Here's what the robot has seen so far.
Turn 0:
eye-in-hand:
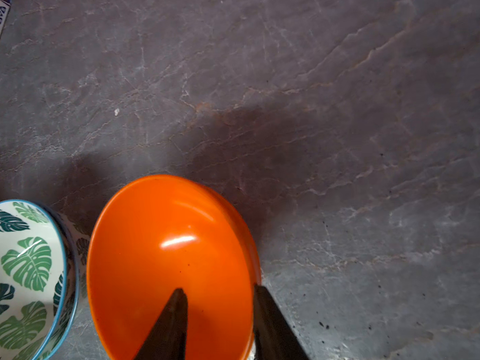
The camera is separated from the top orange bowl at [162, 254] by 166 mm.
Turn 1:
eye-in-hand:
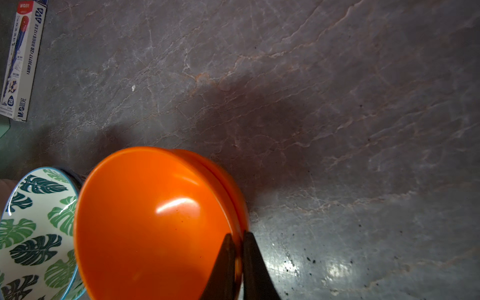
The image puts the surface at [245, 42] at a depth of 170 mm.
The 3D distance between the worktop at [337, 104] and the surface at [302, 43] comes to 61 mm.
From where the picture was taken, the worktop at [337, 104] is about 142 mm away.
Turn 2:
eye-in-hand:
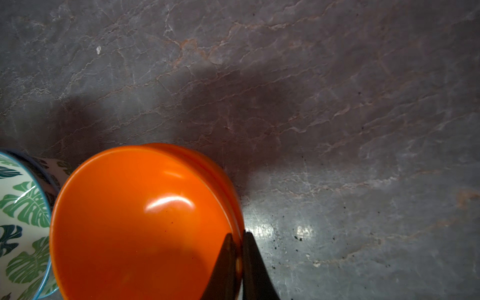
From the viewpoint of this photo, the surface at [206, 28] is 151 mm away.
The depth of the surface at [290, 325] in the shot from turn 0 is 186 mm.
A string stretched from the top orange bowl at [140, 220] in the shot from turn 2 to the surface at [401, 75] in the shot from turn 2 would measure 221 mm.
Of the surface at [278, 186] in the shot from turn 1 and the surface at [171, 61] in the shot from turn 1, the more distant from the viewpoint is the surface at [171, 61] in the shot from turn 1.
